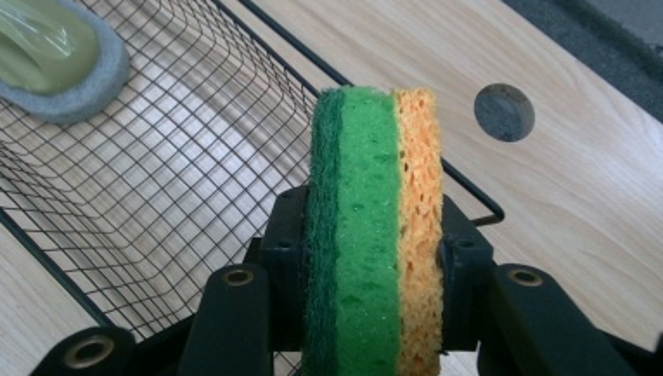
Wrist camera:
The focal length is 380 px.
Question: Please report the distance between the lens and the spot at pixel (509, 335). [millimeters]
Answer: 63mm

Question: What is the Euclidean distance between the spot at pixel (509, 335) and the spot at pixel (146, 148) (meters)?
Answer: 0.253m

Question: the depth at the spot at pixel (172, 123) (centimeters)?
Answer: 26.1cm

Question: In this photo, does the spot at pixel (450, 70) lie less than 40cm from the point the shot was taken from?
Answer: Yes

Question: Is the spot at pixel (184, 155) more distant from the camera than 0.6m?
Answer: No

